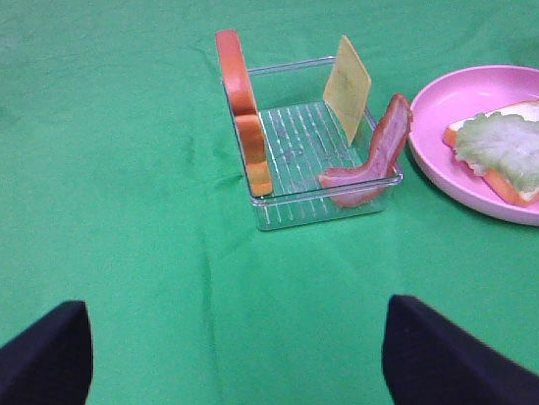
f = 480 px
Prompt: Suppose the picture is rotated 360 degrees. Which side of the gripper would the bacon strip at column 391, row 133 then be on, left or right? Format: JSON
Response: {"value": "right"}

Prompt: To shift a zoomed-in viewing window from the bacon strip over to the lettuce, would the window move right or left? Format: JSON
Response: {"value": "right"}

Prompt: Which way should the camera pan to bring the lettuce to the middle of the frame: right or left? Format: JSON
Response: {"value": "right"}

